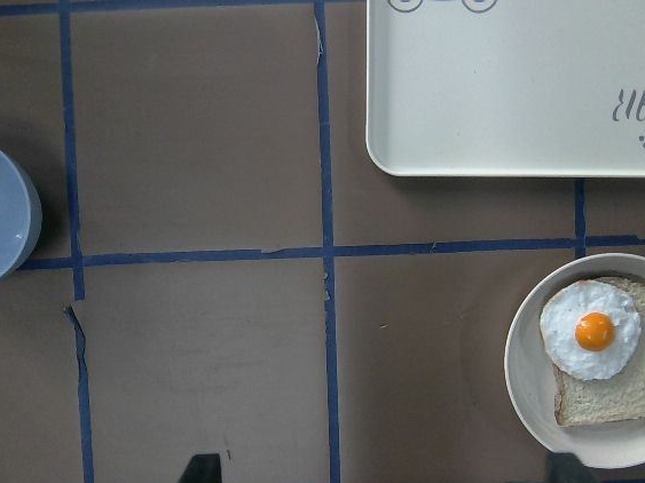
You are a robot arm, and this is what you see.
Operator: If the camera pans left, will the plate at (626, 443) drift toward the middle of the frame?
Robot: no
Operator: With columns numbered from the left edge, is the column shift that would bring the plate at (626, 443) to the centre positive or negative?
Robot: negative
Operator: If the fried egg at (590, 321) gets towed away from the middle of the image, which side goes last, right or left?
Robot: left
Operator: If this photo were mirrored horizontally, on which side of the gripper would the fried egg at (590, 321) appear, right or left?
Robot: left
